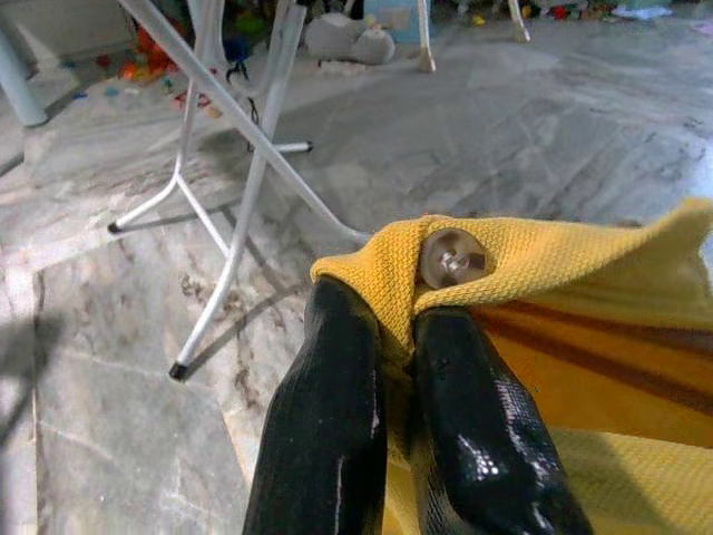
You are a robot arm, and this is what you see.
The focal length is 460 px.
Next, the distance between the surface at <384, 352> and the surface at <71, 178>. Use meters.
1.513
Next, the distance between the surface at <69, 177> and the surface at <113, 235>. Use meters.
0.331
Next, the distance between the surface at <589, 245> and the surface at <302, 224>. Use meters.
1.088
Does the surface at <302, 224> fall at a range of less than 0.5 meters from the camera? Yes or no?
no
